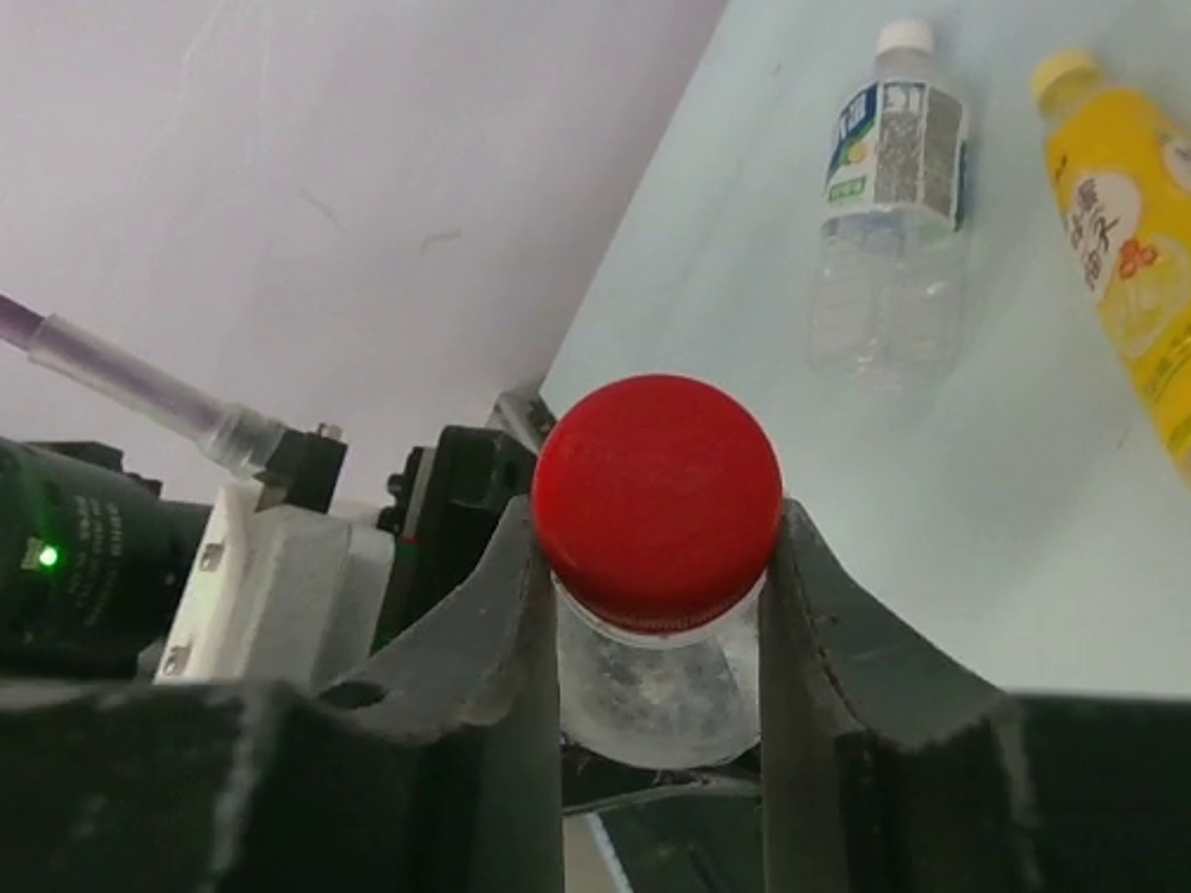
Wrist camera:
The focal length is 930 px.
**Question:** Seen from the camera, which is farther off, the white label at 1102,218 or the red cap at 655,485? Reply in plain English.
**Answer:** the white label

**Question:** More than 2 in wide: is that true of the red cap at 655,485? (yes/no)
**Answer:** No

